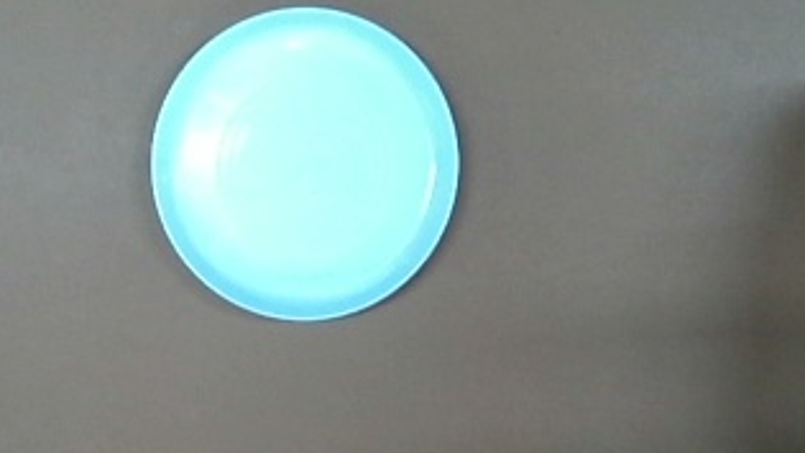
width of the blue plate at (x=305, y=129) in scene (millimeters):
185
